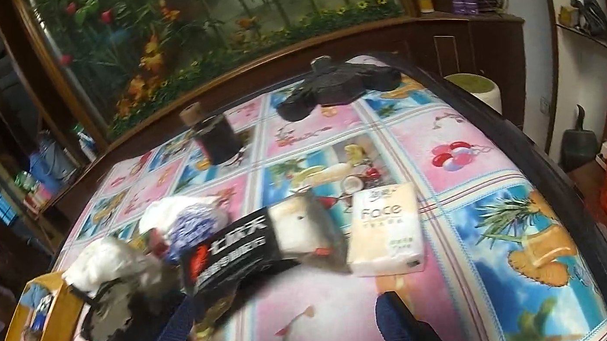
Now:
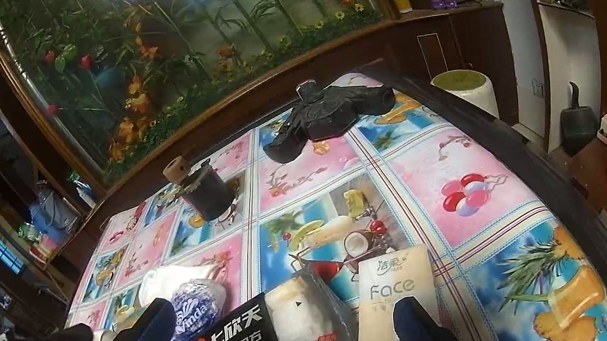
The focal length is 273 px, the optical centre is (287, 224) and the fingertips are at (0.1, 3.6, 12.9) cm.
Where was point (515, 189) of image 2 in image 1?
[497, 158]
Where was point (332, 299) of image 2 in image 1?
[329, 221]
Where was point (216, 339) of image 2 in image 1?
[217, 245]
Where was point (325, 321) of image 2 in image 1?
[322, 237]
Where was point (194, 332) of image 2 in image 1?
[194, 246]
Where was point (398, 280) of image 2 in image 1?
[386, 205]
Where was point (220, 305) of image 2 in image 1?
[222, 226]
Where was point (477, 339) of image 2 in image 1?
[456, 266]
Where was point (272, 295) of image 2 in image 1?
[277, 208]
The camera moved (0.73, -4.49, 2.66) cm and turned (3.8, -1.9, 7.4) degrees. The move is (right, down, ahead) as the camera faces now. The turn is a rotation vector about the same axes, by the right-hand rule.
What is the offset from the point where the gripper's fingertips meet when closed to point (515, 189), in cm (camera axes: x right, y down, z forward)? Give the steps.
Same point in image 1: (497, 158)
Lens distortion: too large to triangulate
Depth ≈ 15.8 cm
Right of the camera ≈ 18.1 cm
Down from the camera ≈ -2.8 cm
Offset = (right, down, depth) − fingertips = (18.1, -2.8, 15.8) − (0.1, 3.6, 12.9) = (18.0, -6.4, 2.9) cm
Would the fingertips close on that exact spot? no
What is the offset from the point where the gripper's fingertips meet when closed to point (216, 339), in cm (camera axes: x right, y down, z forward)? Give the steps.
Same point in image 1: (217, 245)
Lens distortion: too large to triangulate
Depth ≈ 16.6 cm
Right of the camera ≈ -4.7 cm
Down from the camera ≈ 7.7 cm
Offset = (right, down, depth) − fingertips = (-4.7, 7.7, 16.6) − (0.1, 3.6, 12.9) = (-4.8, 4.1, 3.7) cm
Would the fingertips close on that exact spot? no
